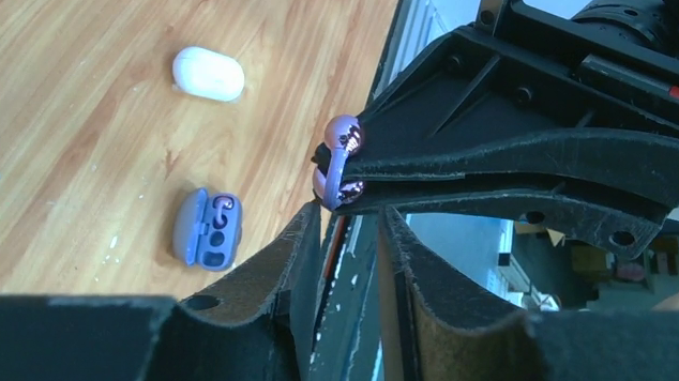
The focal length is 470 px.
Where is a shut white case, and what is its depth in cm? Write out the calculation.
Position in the image: (208, 72)
Edge pixels: (173, 65), (244, 83)
Span in pixels = sqrt((244 - 173)**2 + (83 - 65)**2) = 73 px
True span ~ 6.4 cm
Distance from the camera = focal length * true span / span in pixels = 470 * 6.4 / 73 = 41.2 cm
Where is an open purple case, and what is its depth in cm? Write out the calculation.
Position in the image: (208, 229)
Edge pixels: (199, 267), (215, 194)
Span in pixels = sqrt((215 - 199)**2 + (267 - 194)**2) = 75 px
True span ~ 6.0 cm
Distance from the camera = focal length * true span / span in pixels = 470 * 6.0 / 75 = 37.6 cm
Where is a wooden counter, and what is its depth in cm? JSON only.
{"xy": [18, 55], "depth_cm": 29.2}
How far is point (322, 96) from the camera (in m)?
0.549
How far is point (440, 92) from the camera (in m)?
0.176
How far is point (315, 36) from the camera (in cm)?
55.2
